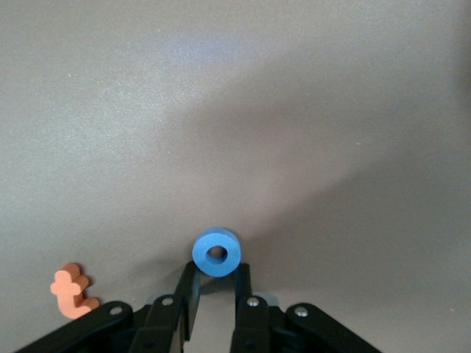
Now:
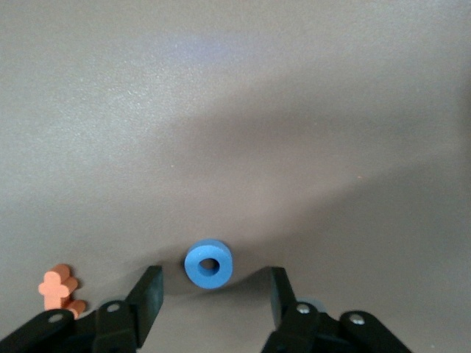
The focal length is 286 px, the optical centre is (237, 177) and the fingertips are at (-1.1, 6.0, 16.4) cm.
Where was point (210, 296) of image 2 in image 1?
[220, 284]
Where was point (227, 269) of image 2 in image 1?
[235, 256]
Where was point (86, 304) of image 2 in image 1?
[99, 301]
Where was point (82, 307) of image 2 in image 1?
[95, 303]
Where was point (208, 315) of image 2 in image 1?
[222, 304]
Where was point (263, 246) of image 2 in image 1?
[268, 233]
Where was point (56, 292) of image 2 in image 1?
[68, 291]
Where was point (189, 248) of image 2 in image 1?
[196, 237]
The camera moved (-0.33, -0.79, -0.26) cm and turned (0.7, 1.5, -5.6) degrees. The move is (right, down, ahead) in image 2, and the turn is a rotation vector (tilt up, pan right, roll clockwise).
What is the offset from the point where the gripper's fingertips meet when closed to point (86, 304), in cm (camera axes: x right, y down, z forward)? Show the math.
In image 1: (99, 301)
Lens distortion: small
With the camera's turn undone = (99, 301) rotated by (-0.7, -1.5, 5.6) degrees = (77, 292)
Parallax in y = 292 - 304 = -12 px
Pixels from centre = 292 - 177 = 115 px
Depth = (focal length * move down - pixels from centre * move ahead) / parallax = (286 * (-0.79) - 115 * (-0.26)) / (-12) = (-225.94 - (-29.9)) / (-12) = -196.04 / (-12) = 16.3 cm
Right of the camera ≈ -8.7 cm
Down from the camera ≈ 7.4 cm
From the fingertips = (right, down, depth) - fingertips = (-8.7, 7.4, 16.3) - (-1.1, 6.0, 16.4) = (-7.6, 1.4, -0.1) cm
Would closing now pinch that exact spot? no
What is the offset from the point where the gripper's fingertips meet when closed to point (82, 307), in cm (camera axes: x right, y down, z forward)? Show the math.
In image 1: (95, 303)
Lens distortion: small
With the camera's turn undone = (95, 303) rotated by (-0.7, -1.5, 5.6) degrees = (73, 294)
Parallax in y = 294 - 307 = -13 px
Pixels from centre = 294 - 177 = 117 px
Depth = (focal length * move down - pixels from centre * move ahead) / parallax = (286 * (-0.79) - 117 * (-0.26)) / (-13) = (-225.94 - (-30.42)) / (-13) = -195.52 / (-13) = 15.0 cm
Right of the camera = (x - centre x) * depth / focal length = (82 - 237) * 15.0 / 286 = -8.1 cm
Down from the camera = (y - centre y) * depth / focal length = (307 - 177) * 15.0 / 286 = 6.8 cm
From the fingertips = (right, down, depth) - fingertips = (-8.1, 6.8, 15.0) - (-1.1, 6.0, 16.4) = (-7.0, 0.8, -1.4) cm
Would closing now pinch that exact spot? no
